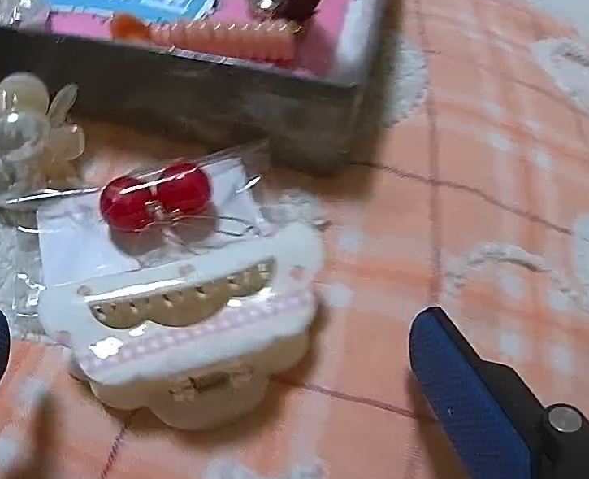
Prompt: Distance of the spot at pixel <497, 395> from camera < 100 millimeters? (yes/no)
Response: Yes.

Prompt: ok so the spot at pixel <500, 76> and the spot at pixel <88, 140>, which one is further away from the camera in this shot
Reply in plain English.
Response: The spot at pixel <500, 76> sits farther back.

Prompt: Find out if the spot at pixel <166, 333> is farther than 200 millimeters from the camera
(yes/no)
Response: No.

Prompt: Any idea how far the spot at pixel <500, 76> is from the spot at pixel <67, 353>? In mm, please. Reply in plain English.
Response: I get 212 millimeters.

